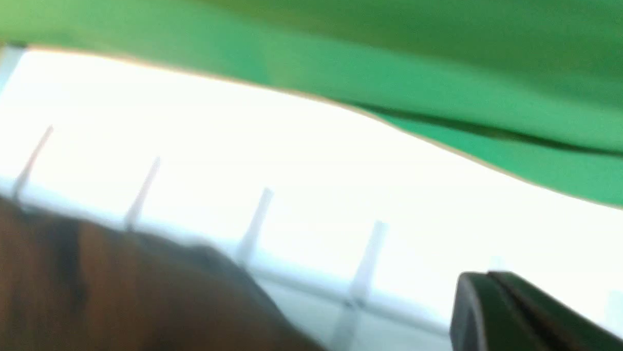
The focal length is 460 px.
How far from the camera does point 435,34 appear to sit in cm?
17.7

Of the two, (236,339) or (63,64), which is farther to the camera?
(63,64)

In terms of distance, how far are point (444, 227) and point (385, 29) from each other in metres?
0.079

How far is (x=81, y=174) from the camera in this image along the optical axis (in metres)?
0.186

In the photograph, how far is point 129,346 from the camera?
0.159 m

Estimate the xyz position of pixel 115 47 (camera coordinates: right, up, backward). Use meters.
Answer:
(-0.082, 0.053, -0.198)

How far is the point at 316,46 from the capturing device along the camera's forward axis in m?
0.187

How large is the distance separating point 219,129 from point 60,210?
0.222 feet

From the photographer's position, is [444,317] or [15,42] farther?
[15,42]

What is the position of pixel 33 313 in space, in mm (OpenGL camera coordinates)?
(-97, -48, -164)

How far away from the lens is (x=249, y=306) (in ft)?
0.546

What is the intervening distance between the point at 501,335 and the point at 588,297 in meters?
0.114

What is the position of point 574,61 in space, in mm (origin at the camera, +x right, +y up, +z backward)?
(97, 42, -173)

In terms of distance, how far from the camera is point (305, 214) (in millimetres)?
181

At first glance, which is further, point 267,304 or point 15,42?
point 15,42

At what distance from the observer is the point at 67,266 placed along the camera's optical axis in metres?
0.171

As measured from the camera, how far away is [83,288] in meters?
0.168

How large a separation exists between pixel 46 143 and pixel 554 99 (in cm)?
20.0

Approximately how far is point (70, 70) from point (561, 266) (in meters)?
0.213

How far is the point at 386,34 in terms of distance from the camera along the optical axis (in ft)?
0.589

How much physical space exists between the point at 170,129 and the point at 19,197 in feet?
0.205
